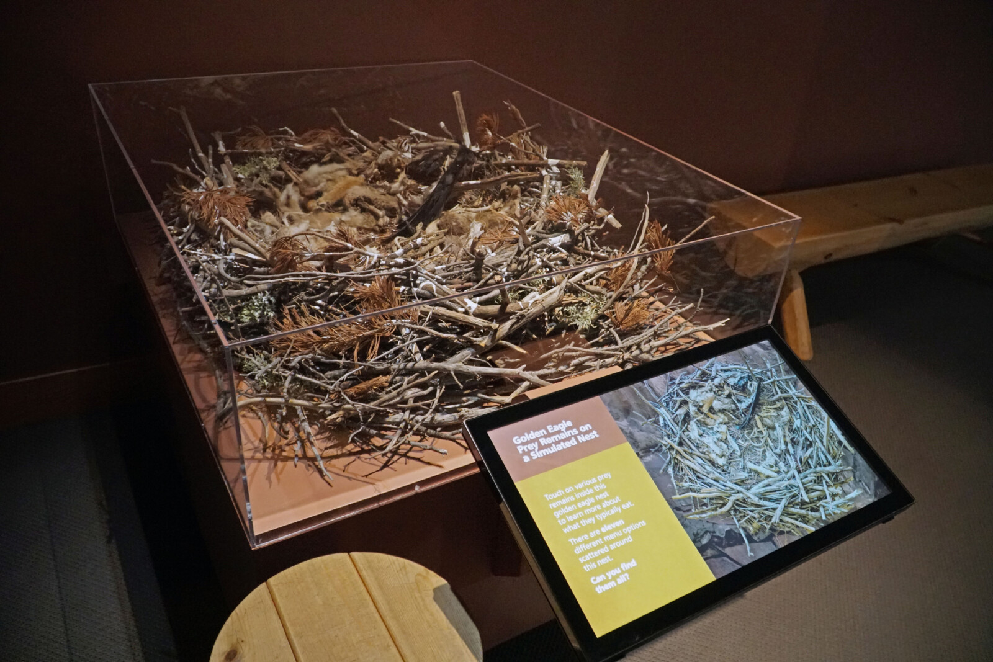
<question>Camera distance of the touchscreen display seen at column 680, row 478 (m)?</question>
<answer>1.54</answer>
